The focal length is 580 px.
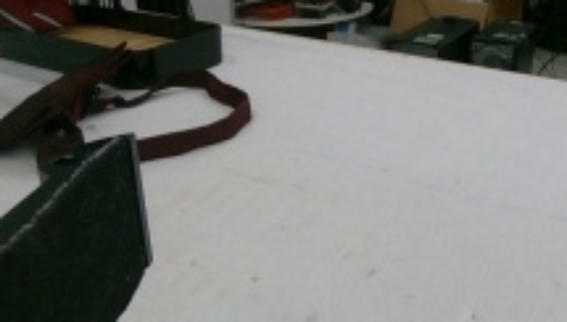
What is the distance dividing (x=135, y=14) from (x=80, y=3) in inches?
3.89

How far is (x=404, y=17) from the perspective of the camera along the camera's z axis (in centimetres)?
263.8

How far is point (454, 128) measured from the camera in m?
0.345

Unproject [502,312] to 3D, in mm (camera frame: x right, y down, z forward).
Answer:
(78, 54, 198)

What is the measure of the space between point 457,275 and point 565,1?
2.725 metres

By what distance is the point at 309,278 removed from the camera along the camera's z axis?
0.735ft

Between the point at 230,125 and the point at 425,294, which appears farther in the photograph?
the point at 230,125

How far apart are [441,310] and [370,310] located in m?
0.025

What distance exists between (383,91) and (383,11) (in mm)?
2905

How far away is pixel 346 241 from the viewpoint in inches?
9.59

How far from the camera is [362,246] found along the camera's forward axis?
0.240 m

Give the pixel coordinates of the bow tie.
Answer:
(54,112)

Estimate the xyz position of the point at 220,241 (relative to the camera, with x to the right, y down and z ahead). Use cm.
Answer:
(-2.6, 3.4, 25.0)

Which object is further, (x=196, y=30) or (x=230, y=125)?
(x=196, y=30)

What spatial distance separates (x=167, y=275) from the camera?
0.232 m

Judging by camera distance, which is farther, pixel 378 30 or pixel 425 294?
pixel 378 30

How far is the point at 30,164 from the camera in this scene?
328 millimetres

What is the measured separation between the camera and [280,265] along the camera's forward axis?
0.232m
